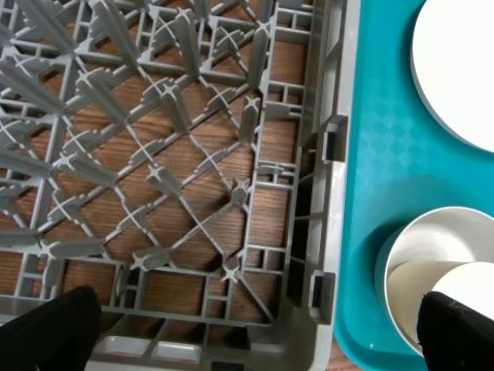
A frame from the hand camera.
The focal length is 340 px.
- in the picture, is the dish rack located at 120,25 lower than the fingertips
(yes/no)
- No.
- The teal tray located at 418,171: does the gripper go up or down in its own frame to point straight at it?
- Down.
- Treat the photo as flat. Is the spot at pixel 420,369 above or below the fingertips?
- Below.
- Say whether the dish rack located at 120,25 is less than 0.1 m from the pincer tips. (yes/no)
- No.
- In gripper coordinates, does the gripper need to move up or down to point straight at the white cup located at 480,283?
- Down.
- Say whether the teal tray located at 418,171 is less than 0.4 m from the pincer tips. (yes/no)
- Yes.
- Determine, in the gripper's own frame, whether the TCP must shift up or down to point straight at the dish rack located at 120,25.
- Up.
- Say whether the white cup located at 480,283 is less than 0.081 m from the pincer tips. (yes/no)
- No.
